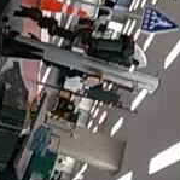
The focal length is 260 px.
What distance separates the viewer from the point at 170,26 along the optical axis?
3.749 m

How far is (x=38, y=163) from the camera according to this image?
3522 mm

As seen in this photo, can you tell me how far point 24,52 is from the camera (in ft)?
6.475

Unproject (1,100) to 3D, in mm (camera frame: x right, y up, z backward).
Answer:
(-87, -11, -250)

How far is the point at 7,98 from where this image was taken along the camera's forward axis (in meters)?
0.246

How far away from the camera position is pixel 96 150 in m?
7.157

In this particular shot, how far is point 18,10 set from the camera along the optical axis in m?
2.018

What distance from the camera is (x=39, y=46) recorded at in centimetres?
198.5

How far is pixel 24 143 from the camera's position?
2274 mm

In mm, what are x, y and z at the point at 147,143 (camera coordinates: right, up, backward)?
(1127, -1079, -5879)

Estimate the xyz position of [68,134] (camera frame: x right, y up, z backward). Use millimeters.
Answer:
(-625, -1223, -7330)

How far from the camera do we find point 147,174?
535.9 cm
